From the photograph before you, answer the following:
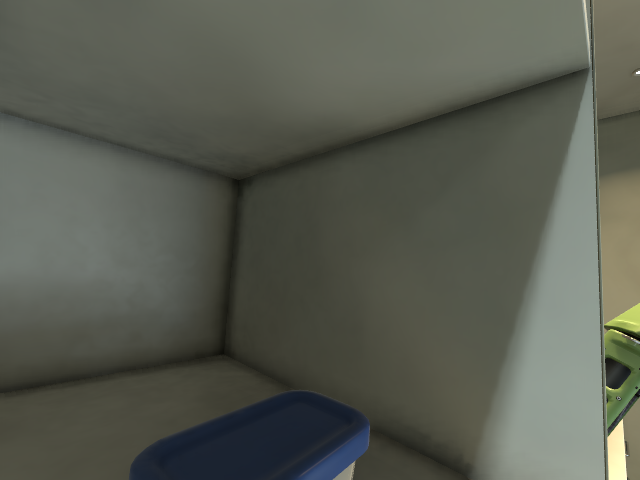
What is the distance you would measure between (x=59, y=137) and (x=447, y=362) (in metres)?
0.614

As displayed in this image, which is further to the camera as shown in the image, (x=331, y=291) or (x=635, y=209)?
(x=635, y=209)

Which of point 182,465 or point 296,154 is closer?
point 182,465

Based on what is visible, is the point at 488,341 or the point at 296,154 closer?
the point at 488,341

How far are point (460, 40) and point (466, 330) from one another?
0.261 metres

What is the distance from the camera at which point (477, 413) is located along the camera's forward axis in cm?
28.6

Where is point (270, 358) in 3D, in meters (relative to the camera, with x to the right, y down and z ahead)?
(-0.086, 0.206, 0.516)

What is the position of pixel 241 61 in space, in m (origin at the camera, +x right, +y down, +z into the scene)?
(-0.073, -0.165, 0.275)

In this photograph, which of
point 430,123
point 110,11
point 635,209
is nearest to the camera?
point 110,11

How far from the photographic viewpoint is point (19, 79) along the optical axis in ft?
1.064

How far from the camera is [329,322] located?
43.0cm

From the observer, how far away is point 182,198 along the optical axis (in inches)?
22.62

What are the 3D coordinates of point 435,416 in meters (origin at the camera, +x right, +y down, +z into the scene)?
(0.122, 0.186, 0.313)

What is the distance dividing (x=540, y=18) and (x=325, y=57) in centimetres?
16.1

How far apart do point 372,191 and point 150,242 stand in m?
0.404

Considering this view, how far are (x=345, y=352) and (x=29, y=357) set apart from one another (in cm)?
44.6

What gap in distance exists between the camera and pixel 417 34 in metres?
0.232

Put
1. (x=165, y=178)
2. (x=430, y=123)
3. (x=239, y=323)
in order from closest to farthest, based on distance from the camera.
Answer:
(x=430, y=123) < (x=165, y=178) < (x=239, y=323)

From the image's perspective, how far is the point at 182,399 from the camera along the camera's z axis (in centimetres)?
41.1

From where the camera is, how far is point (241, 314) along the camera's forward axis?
1.954ft

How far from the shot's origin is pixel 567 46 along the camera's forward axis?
23.5cm

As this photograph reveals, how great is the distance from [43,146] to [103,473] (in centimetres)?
44.0

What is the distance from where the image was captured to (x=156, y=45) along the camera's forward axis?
0.260 meters
